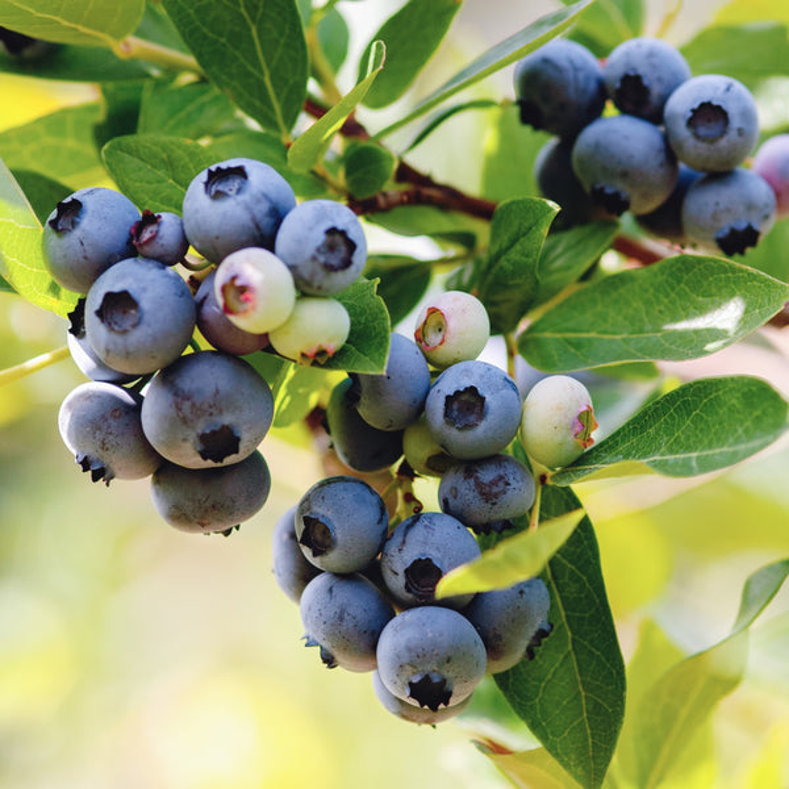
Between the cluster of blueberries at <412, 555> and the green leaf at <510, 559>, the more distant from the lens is the cluster of blueberries.
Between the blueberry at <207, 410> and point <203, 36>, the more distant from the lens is point <203, 36>.
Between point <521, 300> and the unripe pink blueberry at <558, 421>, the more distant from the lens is point <521, 300>.
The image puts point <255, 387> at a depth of 18.2 centimeters.
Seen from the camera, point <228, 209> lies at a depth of 17.6 centimeters.
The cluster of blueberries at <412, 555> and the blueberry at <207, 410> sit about 3.4 centimeters from each other.
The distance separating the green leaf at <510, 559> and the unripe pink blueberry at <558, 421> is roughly 3.9 centimeters.
